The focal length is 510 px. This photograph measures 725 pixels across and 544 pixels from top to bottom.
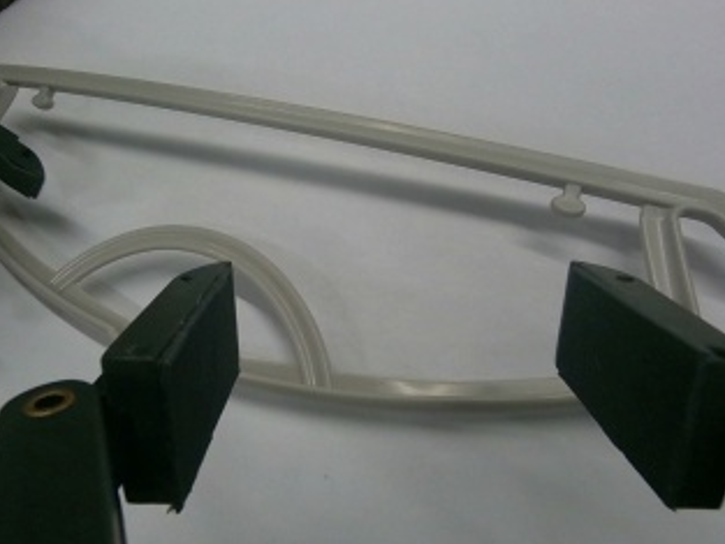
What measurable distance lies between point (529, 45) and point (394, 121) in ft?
0.222

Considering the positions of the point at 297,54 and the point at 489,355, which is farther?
the point at 297,54

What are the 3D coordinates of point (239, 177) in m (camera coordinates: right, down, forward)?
(-0.053, -0.041, 0.215)

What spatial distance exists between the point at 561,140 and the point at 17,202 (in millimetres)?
244

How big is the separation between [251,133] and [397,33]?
8.4 cm

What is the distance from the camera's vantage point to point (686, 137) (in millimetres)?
184

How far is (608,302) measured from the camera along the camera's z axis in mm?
87

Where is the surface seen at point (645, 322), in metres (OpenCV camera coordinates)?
(0.044, 0.008, 0.078)

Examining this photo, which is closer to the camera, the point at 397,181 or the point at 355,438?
the point at 355,438

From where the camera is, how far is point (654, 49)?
204mm

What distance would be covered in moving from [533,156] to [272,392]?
12.9 centimetres

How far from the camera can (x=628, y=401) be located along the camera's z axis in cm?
8.2

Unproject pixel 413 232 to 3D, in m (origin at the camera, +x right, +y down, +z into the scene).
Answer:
(0.019, -0.015, 0.186)

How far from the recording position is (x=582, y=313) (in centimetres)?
9.5

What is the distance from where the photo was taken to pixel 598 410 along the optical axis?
9.0cm

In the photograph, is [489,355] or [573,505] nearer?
[573,505]

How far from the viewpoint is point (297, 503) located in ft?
0.493

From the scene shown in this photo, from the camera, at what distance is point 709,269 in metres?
0.161

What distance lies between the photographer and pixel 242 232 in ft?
0.659

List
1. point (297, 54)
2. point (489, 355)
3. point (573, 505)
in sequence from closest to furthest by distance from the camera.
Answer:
point (573, 505) → point (489, 355) → point (297, 54)

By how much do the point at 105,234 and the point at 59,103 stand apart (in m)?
0.101

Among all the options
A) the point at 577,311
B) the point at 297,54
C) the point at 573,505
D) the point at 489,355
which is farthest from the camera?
the point at 297,54
